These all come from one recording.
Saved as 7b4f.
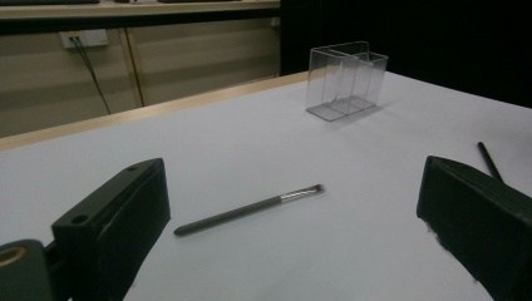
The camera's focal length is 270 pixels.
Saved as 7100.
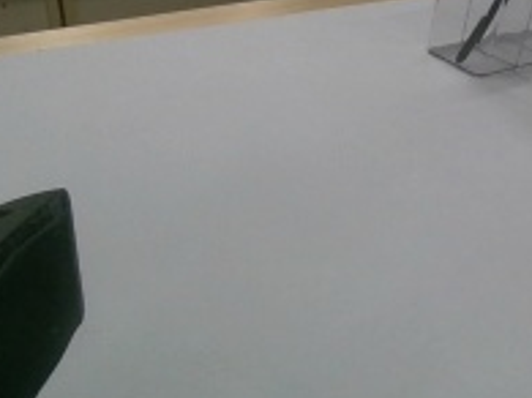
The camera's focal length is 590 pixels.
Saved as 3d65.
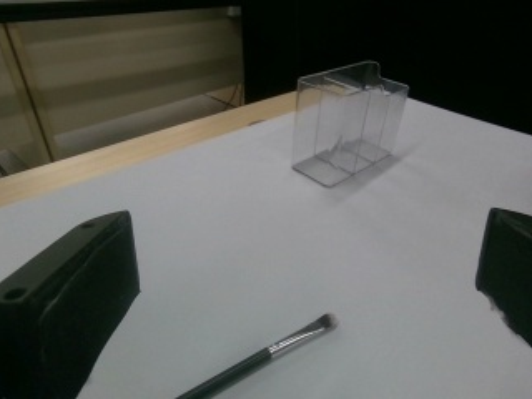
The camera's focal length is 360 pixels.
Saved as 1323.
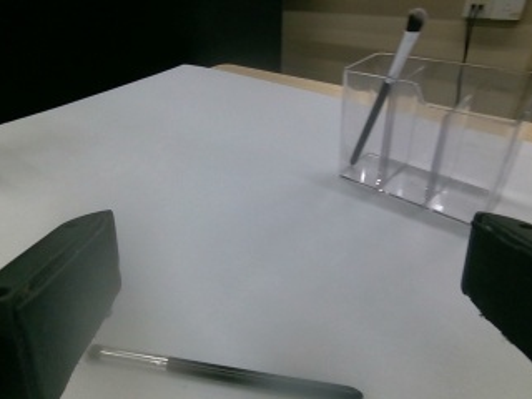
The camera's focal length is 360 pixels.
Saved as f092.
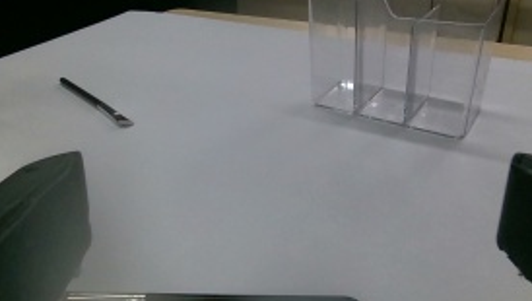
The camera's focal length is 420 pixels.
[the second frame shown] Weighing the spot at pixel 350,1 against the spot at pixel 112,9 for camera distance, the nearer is the spot at pixel 350,1.
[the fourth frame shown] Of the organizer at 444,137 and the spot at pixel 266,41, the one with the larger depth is the spot at pixel 266,41.
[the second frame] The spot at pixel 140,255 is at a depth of 26.0 cm.
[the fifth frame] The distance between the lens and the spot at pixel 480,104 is 33.2 cm.
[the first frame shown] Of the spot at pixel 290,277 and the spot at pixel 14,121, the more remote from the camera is the spot at pixel 14,121.
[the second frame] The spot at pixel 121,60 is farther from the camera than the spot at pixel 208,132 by 7.4 cm.
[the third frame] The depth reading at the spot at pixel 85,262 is 6.6 cm.
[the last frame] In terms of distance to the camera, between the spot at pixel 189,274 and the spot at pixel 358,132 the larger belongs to the spot at pixel 358,132.
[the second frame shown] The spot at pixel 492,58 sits 42.1 cm from the camera.
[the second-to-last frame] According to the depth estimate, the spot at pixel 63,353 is 6.4 cm from the camera.
